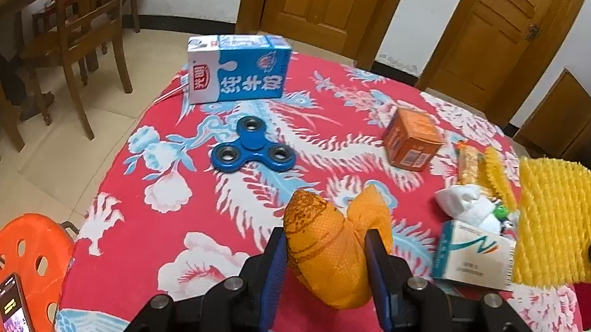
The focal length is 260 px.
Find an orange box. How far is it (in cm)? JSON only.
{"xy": [411, 140], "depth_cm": 23.5}
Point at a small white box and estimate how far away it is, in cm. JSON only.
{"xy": [470, 256], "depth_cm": 17.9}
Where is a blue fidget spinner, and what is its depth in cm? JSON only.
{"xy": [253, 148], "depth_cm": 21.0}
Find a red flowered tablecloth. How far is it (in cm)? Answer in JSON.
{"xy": [206, 227], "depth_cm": 16.3}
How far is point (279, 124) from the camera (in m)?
0.255
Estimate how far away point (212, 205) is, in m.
0.176
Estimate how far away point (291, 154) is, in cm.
22.0
